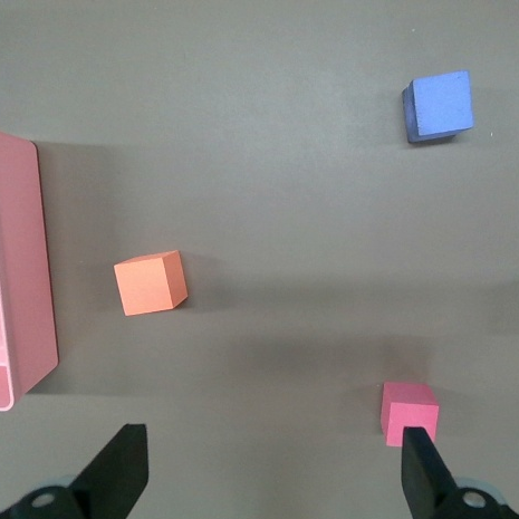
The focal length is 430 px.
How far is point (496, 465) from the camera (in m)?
0.595
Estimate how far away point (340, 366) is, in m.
0.578
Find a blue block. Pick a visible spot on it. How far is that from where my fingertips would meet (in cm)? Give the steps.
Where the fingertips would meet: pixel (276, 436), depth: about 16.4 cm
Blue block: pixel (438, 101), depth: about 45.5 cm
Forward = object depth - fingertip depth = 45.5 - 16.4 = 29.1 cm
Right of the fingertips: about 15.2 cm
Down from the fingertips: about -24.4 cm
Distance = sqrt(forward^2 + right^2 + down^2) = sqrt(29.1^2 + 15.2^2 + (-24.4)^2) = 40.9 cm
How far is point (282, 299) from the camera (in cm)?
56.4
